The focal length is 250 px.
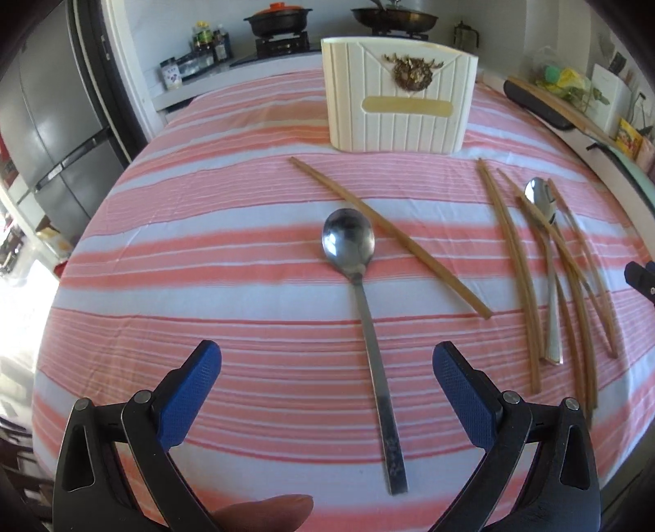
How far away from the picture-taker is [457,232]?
17.8 centimetres

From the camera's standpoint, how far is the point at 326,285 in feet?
0.53

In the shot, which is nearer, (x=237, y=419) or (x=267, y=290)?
(x=237, y=419)

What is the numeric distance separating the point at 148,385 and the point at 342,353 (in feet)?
0.43

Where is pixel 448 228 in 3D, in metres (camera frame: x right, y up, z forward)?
(0.098, 0.034, 0.181)

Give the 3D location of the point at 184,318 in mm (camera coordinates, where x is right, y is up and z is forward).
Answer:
(-98, -33, 154)

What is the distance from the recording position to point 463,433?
0.10 meters

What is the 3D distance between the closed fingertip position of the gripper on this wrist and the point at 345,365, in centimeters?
2.1

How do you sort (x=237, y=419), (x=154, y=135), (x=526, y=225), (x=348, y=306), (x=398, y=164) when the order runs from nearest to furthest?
(x=237, y=419)
(x=348, y=306)
(x=526, y=225)
(x=398, y=164)
(x=154, y=135)

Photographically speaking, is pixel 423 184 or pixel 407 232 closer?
pixel 407 232

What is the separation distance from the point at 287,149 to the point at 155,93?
0.69 meters

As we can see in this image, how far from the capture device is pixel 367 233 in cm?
16.2

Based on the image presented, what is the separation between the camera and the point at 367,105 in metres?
0.20

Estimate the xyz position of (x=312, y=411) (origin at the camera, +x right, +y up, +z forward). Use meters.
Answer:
(-0.007, -0.074, 0.118)

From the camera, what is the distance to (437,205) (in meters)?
0.20

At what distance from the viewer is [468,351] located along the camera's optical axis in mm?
127

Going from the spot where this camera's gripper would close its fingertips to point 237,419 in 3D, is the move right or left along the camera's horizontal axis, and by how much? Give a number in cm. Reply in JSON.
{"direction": "left", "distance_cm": 4.8}

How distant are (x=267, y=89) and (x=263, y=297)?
0.51 meters

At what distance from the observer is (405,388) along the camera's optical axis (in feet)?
0.40

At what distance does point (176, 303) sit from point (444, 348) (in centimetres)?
17.3

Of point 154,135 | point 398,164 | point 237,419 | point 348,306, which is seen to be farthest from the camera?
point 154,135

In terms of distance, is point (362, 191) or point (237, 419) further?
point (362, 191)

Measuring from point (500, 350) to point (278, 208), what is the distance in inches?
7.81

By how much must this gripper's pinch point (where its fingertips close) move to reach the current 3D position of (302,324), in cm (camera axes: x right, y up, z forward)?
(-1.3, 0.3, 1.7)

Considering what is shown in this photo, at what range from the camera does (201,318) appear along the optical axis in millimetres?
153

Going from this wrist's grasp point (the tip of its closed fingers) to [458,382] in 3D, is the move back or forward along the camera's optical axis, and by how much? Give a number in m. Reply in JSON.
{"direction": "back", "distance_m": 0.050}

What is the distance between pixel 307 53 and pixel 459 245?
27.82 inches
